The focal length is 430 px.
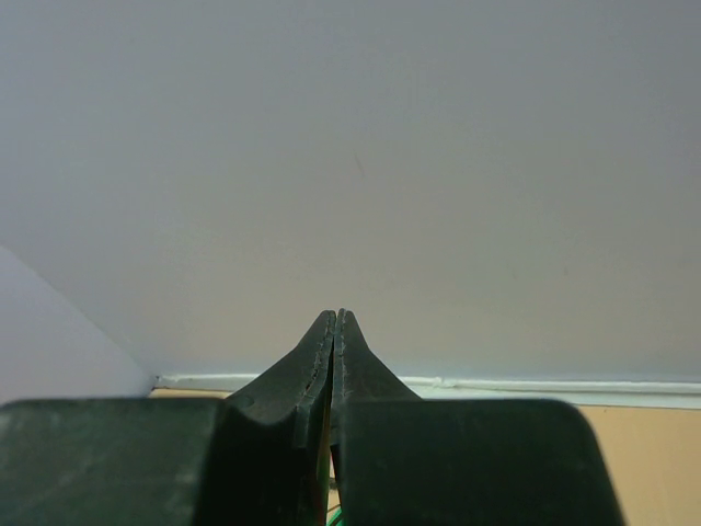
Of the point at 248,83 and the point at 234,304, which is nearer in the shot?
the point at 248,83

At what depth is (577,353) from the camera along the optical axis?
1.556 ft

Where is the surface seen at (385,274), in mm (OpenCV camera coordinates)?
(36, 9, 486)

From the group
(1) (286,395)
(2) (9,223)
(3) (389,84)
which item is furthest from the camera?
(2) (9,223)

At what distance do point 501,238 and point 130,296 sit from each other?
590 mm

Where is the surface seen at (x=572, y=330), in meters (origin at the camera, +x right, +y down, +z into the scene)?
(0.231, 0.068, 0.453)

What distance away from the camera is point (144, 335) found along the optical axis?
2.603 feet

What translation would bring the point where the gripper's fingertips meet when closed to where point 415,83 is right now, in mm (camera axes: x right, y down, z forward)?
(53, -159, 181)

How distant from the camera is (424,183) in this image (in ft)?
1.276

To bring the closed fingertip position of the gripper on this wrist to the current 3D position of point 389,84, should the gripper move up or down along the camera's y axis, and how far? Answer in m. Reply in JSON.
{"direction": "up", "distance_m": 0.161}

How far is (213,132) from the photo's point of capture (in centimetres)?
42.4

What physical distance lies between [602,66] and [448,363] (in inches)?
14.98

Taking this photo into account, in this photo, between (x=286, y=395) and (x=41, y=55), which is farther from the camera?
(x=41, y=55)

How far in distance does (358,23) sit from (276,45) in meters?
0.072

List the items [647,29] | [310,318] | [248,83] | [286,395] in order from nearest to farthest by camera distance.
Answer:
[286,395]
[647,29]
[248,83]
[310,318]

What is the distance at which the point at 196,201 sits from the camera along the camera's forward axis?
0.499 meters

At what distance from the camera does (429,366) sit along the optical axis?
57.7 centimetres

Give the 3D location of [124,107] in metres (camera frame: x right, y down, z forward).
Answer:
(-0.232, -0.161, 0.436)

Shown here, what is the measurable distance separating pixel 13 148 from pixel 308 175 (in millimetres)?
399

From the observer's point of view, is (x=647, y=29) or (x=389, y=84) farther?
(x=389, y=84)

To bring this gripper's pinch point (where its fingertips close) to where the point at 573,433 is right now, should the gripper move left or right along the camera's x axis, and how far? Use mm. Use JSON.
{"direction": "right", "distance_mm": 22}

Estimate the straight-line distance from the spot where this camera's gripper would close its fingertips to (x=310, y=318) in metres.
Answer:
0.446

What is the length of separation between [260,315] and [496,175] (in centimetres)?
39.3

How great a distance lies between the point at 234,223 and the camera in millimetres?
506

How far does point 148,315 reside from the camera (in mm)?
731

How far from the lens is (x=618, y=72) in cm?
28.3

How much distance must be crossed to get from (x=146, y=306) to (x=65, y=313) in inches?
7.32
